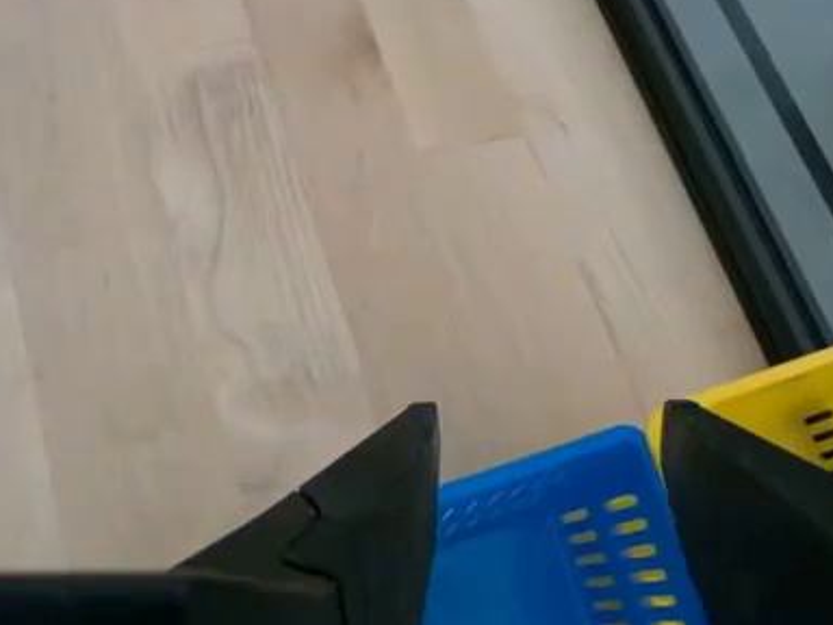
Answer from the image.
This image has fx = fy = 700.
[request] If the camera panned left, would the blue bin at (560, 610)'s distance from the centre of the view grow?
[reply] Yes.
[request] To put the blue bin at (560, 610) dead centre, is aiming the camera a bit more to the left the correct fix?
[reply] No.
